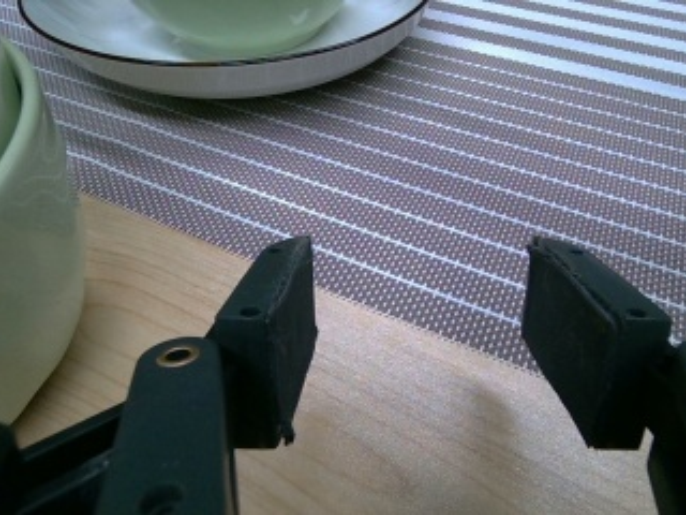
[INFO] the spot at <301, 61> depth value: 16.2 cm
[INFO] the spot at <537, 247> z-depth: 9.3 cm
[INFO] nearer of the spot at <678, 483> and the spot at <108, 288>: The spot at <678, 483>
[INFO] the spot at <215, 224> vs the spot at <513, 410> farther: The spot at <215, 224>
[INFO] camera-to-spot at <142, 267> distance: 14.8 cm
[INFO] Euclidean distance the spot at <301, 61> to the spot at <678, 483>: 15.4 cm
